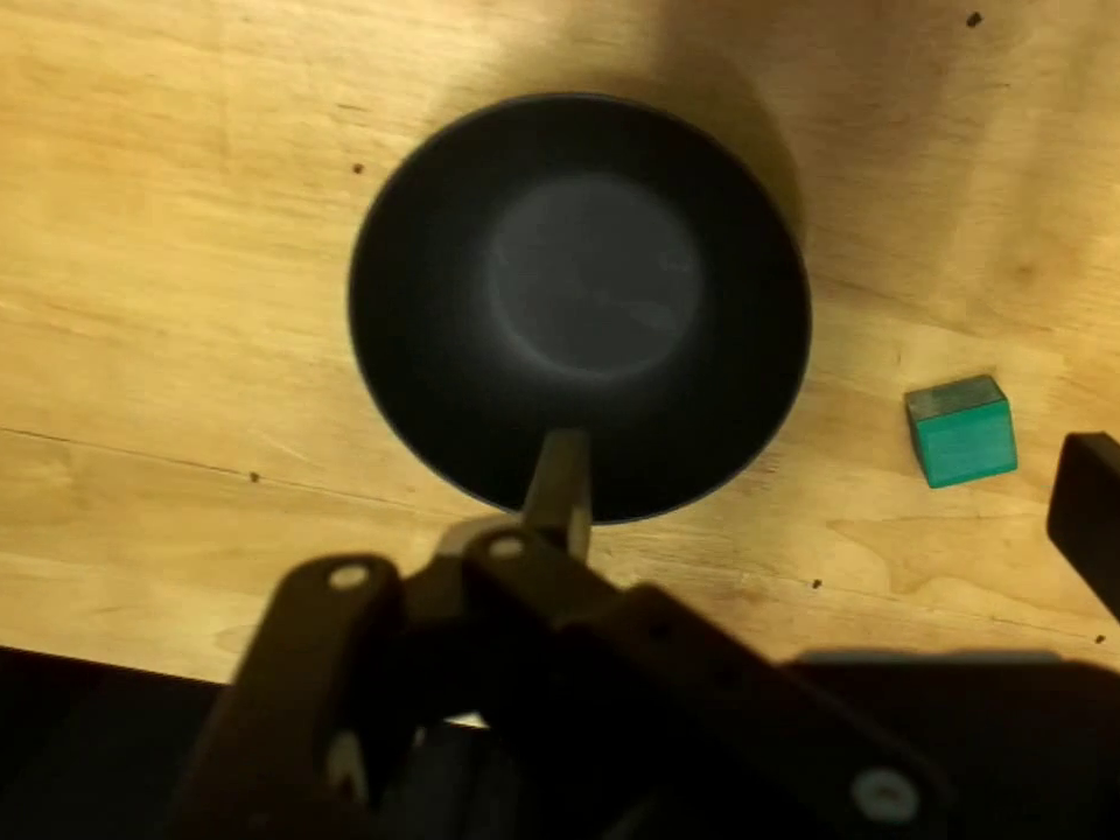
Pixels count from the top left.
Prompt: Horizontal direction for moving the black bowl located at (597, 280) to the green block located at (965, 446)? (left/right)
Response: right

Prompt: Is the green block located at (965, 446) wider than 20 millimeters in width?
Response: yep

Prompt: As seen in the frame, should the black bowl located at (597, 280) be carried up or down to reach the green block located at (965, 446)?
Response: down

